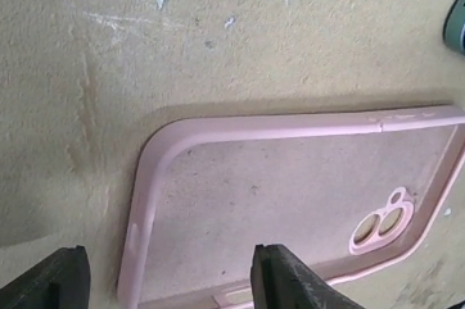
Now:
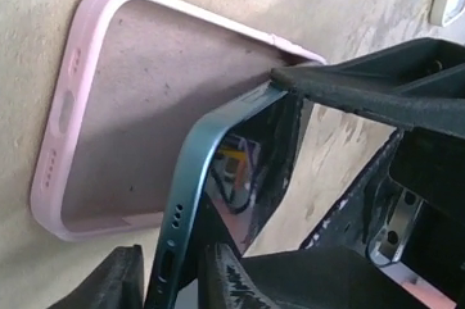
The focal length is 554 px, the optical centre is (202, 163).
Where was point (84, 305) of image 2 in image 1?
on the gripper
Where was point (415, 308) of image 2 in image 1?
out of view
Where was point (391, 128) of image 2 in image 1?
out of view
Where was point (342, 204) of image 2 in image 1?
out of view
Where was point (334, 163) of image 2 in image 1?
out of view
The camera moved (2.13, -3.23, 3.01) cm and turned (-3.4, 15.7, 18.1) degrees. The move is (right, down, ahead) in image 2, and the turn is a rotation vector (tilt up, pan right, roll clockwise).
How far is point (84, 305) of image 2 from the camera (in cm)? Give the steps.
In image 1: it moves with the camera, so can't triangulate
Depth by eye ≈ 9.9 cm
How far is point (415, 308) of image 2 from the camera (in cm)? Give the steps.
In image 1: out of view, so can't triangulate
Depth by eye ≈ 21.1 cm
